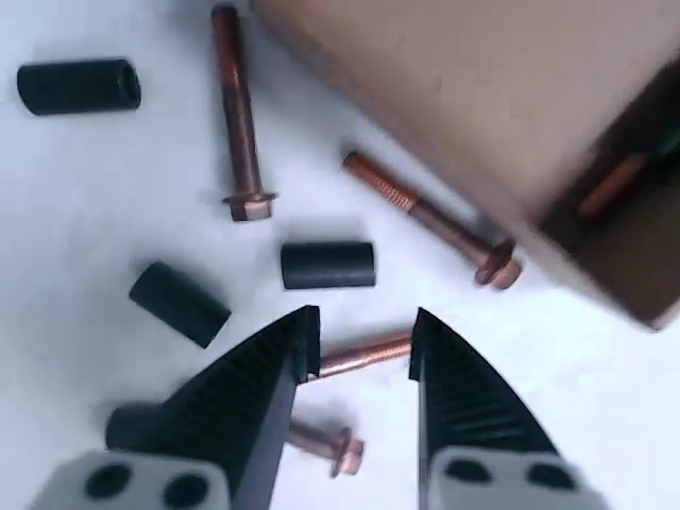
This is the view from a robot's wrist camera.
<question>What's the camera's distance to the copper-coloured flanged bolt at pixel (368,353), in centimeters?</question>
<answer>18.1 cm</answer>
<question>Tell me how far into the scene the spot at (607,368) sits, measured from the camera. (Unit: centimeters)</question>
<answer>19.2 cm</answer>
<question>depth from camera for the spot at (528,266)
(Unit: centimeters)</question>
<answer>18.3 cm</answer>
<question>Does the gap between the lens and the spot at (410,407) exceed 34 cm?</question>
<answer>No</answer>
